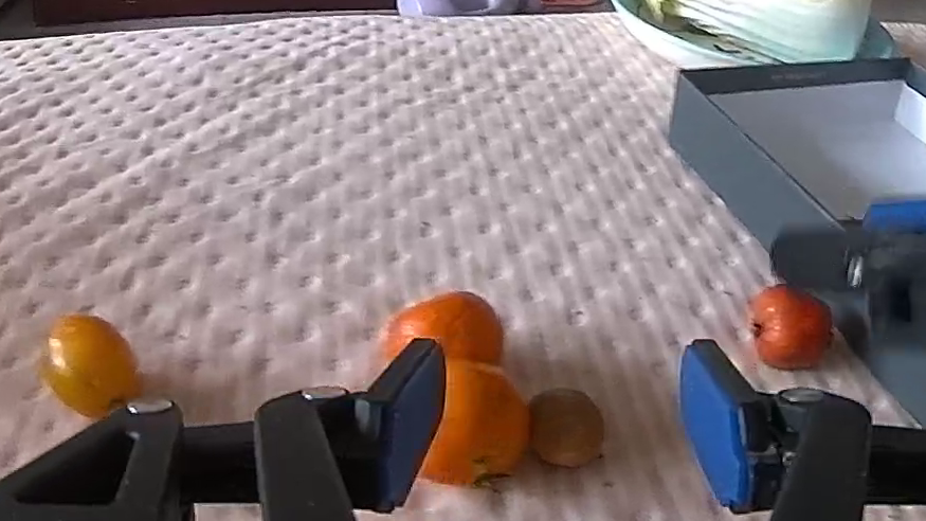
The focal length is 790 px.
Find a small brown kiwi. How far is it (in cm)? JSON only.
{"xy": [567, 426], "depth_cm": 23.2}
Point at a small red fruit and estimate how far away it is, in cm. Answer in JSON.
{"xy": [792, 325], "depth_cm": 27.1}
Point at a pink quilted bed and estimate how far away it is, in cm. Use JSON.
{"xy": [197, 166], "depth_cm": 35.7}
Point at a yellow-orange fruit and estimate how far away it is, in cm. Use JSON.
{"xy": [88, 362], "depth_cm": 21.4}
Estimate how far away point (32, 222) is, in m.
0.301
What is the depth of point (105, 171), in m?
0.342
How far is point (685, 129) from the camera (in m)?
0.400
